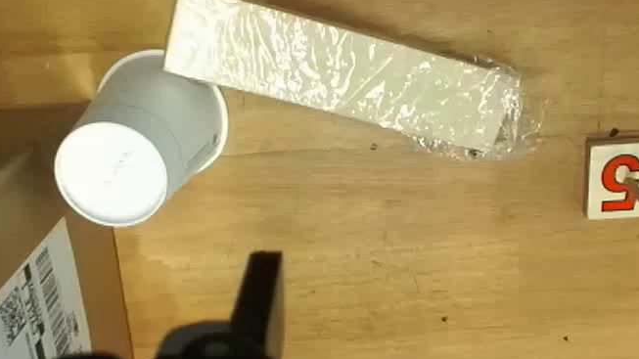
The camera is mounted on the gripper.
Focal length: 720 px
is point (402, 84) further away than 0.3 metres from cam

Yes.

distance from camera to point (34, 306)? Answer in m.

Approx. 0.415 metres.

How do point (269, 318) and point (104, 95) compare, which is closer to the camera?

Point (269, 318).

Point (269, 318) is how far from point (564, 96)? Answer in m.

Approx. 0.382 metres.

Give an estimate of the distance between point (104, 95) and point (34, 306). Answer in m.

Approx. 0.129 metres.

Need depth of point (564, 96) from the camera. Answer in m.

Approx. 0.462 metres.

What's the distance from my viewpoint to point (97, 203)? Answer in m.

Approx. 0.415 metres.

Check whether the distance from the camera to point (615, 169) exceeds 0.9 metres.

No.

